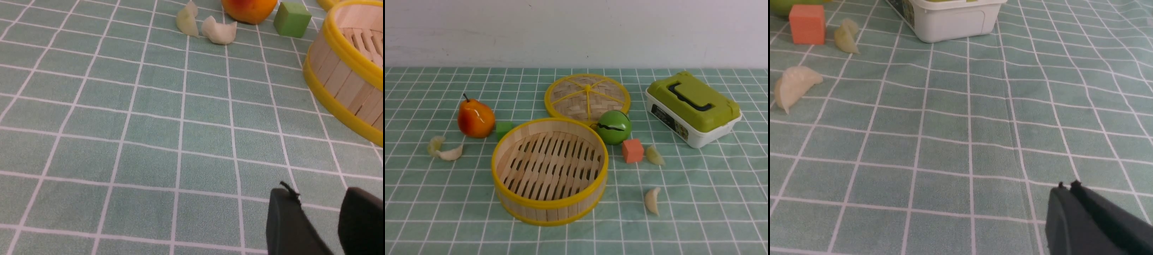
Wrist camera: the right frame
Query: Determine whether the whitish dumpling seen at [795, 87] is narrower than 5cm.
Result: Yes.
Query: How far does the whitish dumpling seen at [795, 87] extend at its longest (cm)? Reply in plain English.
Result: I'd say 4.9cm.
